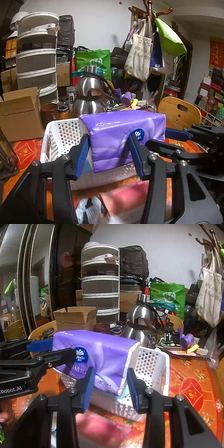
1. How far does the spot at [136, 307] lie from the point of view of this shot?
1) 42.2 centimeters
2) 19.8 centimeters
1
2. From where this photo was taken, how far away is the spot at [43, 358]?
1) 9.1 centimeters
2) 18.4 centimeters
3) 2.2 centimeters
4) 4.5 centimeters
1
3. the camera and the spot at [54, 404] more than 9 centimeters apart?
1) Yes
2) No
2
